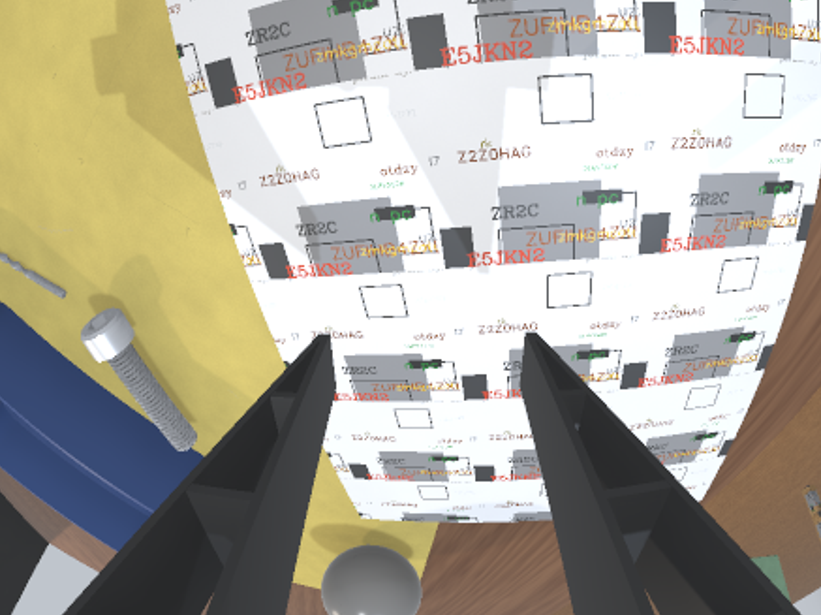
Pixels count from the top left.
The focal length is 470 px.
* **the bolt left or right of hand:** Left
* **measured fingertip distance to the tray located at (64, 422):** 8.9 inches
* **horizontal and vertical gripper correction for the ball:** Left 1.3 inches, down 7.8 inches
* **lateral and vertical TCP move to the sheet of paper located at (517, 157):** Right 1.0 inches, up 2.0 inches
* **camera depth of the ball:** 8.9 inches
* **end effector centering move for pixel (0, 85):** Left 7.3 inches, up 3.6 inches
